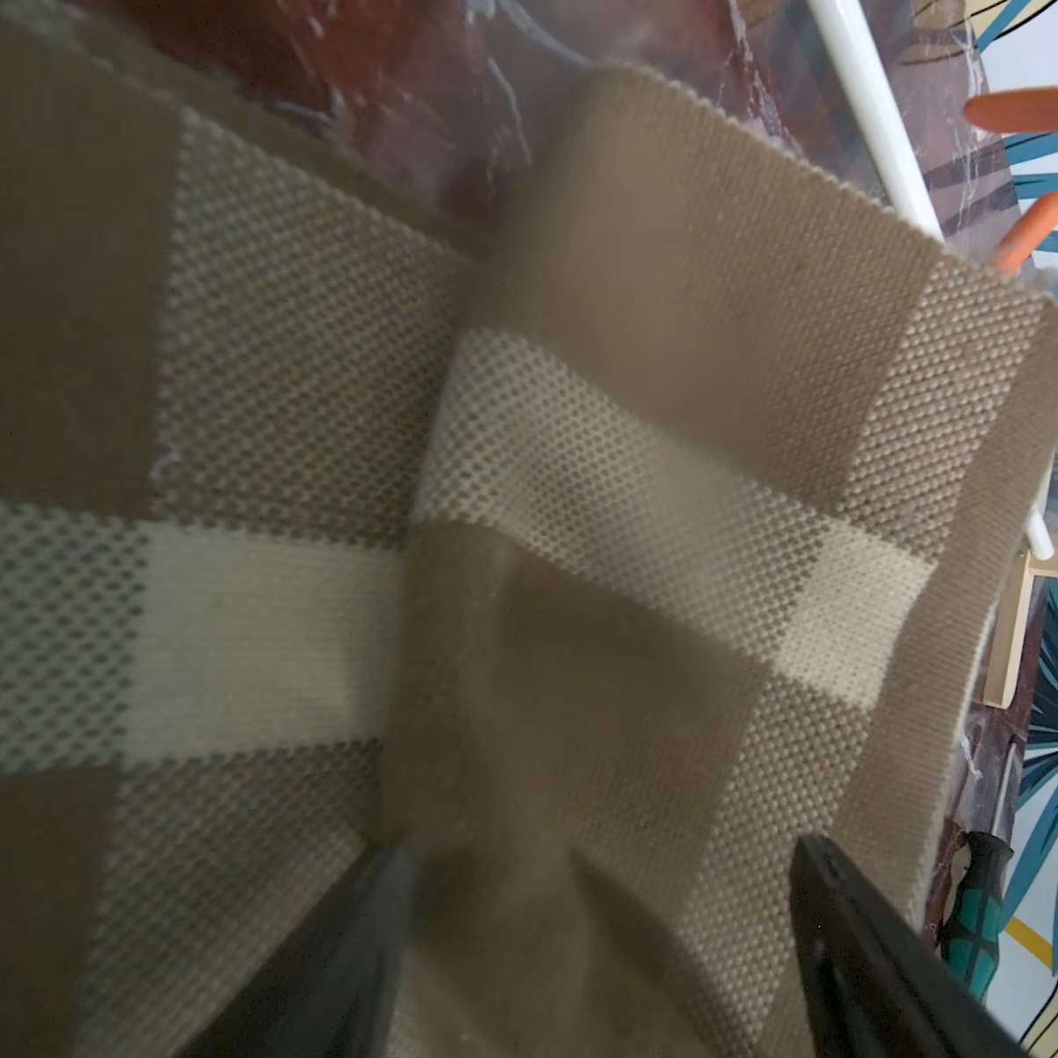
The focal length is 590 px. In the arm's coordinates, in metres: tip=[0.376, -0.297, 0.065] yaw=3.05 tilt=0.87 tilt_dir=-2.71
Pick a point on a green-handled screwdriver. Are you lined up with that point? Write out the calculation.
Green-handled screwdriver: at (972, 931)
Spot straight below the gripper: (471, 782)
Offset right in the image ≈ 0.341 m
Offset up in the image ≈ -0.204 m
Image right, in the arm's axes = (cos(yaw), sin(yaw)) = (cos(3.05), sin(3.05)) = (-0.996, 0.091)
Image up, in the arm's axes = (-sin(yaw), cos(yaw)) = (-0.091, -0.996)
Move = offset right × image right + offset up × image up = 0.341 × (-0.996, 0.091) + (-0.204) × (-0.091, -0.996) = (-0.321, 0.234) m
Goal = tip + move = (0.376, -0.297) + (-0.321, 0.234) = (0.055, -0.063) m
Length of the move = √((-0.321)² + 0.234²) = 0.397 m
Lined up (within 0.02 m)? 0.397 ≥ 0.02, so no
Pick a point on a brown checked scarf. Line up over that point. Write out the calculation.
Brown checked scarf: at (290, 526)
Spot straight below the gripper: (471, 782)
Offset right in the image ≈ -0.031 m
Offset up in the image ≈ 0.050 m
Image right, in the arm's axes = (cos(yaw), sin(yaw)) = (cos(3.05), sin(3.05)) = (-0.996, 0.091)
Image up, in the arm's axes = (-sin(yaw), cos(yaw)) = (-0.091, -0.996)
Move = offset right × image right + offset up × image up = -0.031 × (-0.996, 0.091) + 0.050 × (-0.091, -0.996) = (0.026, -0.053) m
Goal = tip + move = (0.376, -0.297) + (0.026, -0.053) = (0.402, -0.350) m
Length of the move = √(0.026² + (-0.053)²) = 0.059 m
Lined up before moving (within 0.02 m)? 0.059 ≥ 0.02, so no
